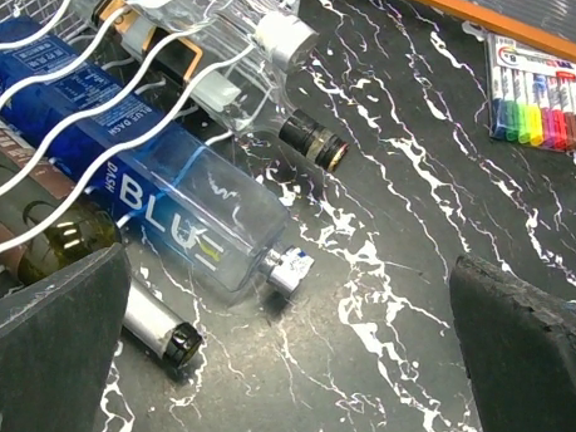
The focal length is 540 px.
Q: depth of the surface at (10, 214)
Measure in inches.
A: Around 14.0 inches.
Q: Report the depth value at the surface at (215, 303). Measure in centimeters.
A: The surface at (215, 303) sits about 42.6 centimeters away.
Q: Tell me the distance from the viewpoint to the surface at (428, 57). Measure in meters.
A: 0.563 meters from the camera.
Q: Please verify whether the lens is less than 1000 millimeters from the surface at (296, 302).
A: yes
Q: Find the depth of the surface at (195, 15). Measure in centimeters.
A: Somewhere near 37.4 centimeters.
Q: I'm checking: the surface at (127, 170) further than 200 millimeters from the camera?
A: yes
